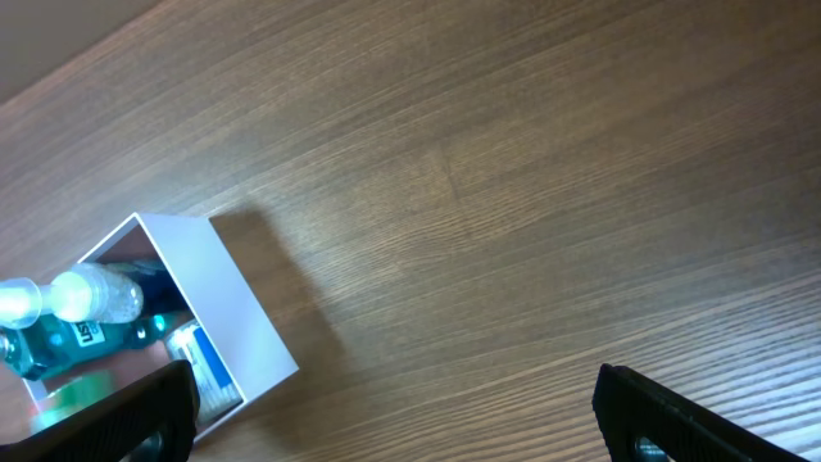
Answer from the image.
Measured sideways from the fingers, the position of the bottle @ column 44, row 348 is 30 cm to the left.
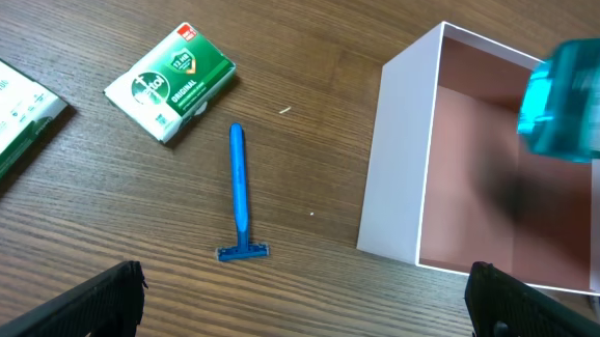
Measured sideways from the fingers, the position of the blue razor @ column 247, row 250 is 5 cm to the left.
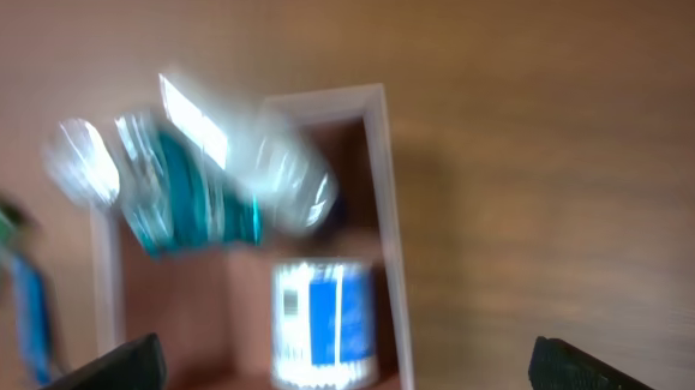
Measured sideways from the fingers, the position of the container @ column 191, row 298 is 14 cm to the left.
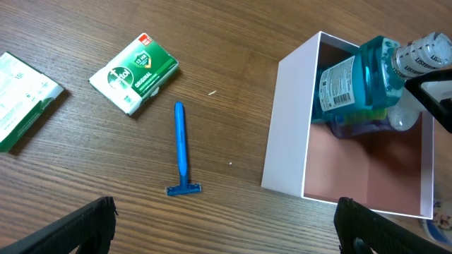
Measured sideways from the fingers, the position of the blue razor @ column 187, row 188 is 5 cm to the left.
